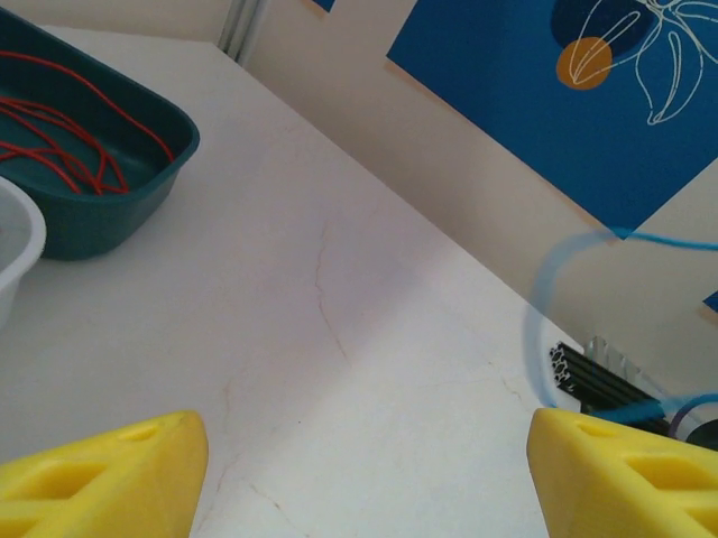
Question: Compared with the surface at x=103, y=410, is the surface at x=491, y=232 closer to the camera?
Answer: No.

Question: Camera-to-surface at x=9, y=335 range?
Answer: 23.4cm.

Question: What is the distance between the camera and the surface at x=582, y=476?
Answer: 7.2cm.

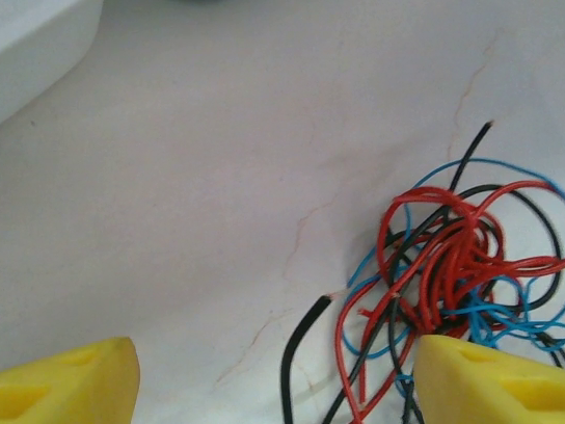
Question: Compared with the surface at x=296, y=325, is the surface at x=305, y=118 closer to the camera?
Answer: No.

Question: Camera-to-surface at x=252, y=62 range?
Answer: 21.4cm.

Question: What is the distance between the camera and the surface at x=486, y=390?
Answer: 6.7cm.

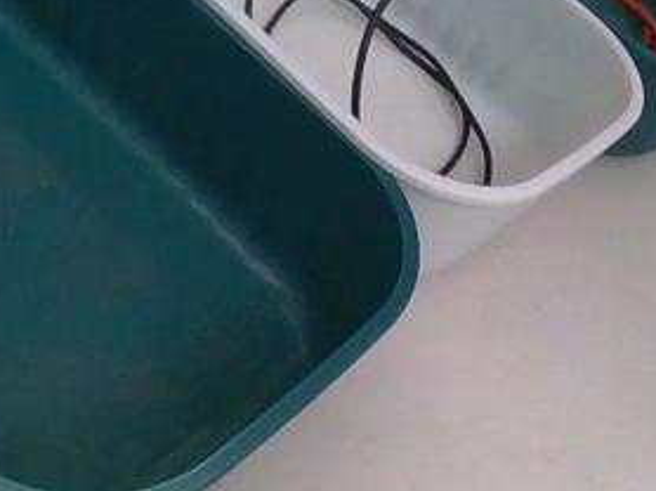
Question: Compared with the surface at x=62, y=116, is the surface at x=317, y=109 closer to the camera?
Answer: Yes.

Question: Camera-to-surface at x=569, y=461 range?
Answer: 33.6cm.

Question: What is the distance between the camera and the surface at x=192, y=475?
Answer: 21.1cm.

